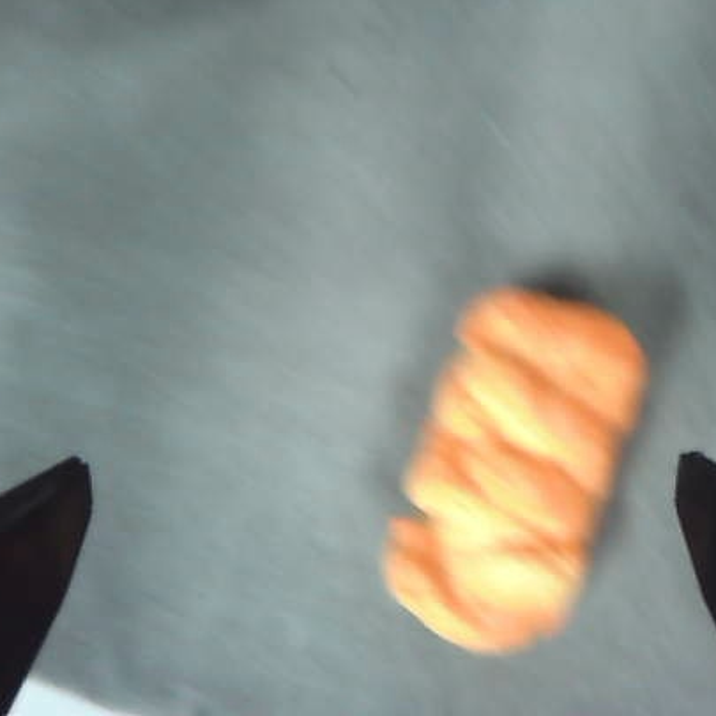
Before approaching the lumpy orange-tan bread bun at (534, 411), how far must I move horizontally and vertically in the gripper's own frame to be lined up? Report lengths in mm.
45 mm to the right, 49 mm down.
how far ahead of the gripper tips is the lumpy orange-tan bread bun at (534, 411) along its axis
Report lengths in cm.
About 10.6 cm.
